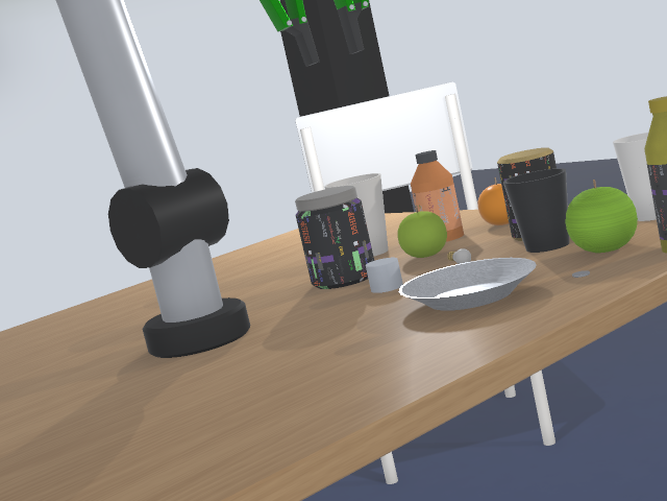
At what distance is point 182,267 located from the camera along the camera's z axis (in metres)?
1.217

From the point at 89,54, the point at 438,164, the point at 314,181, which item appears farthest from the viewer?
the point at 314,181

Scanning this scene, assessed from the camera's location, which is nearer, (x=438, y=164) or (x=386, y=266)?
(x=386, y=266)

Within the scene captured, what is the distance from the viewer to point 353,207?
137.6cm

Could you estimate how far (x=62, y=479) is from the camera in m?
0.892

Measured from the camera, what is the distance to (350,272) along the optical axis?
1377mm

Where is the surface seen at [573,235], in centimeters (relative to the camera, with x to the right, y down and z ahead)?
(27.6, -1.7, 123.9)

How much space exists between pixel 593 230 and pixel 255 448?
53.3cm

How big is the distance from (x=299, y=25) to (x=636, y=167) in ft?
1.838

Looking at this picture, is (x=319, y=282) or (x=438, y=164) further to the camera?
(x=438, y=164)

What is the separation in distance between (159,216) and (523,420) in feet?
5.677

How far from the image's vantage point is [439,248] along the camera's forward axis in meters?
1.436

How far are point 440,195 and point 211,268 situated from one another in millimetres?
412

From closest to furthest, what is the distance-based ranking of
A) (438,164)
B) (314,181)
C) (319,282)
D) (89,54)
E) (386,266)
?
(89,54)
(386,266)
(319,282)
(438,164)
(314,181)

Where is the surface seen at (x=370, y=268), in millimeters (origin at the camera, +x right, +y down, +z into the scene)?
(45, 22, 1304)

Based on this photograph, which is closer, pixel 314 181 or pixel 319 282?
pixel 319 282

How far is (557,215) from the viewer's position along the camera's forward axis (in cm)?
131.3

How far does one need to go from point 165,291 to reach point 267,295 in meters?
0.234

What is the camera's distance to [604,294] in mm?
1074

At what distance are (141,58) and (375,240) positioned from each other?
0.467 meters

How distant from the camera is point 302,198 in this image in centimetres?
139.3

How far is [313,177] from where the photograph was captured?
2755 mm

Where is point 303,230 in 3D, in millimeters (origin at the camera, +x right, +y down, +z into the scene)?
(-38, -26, 1385)
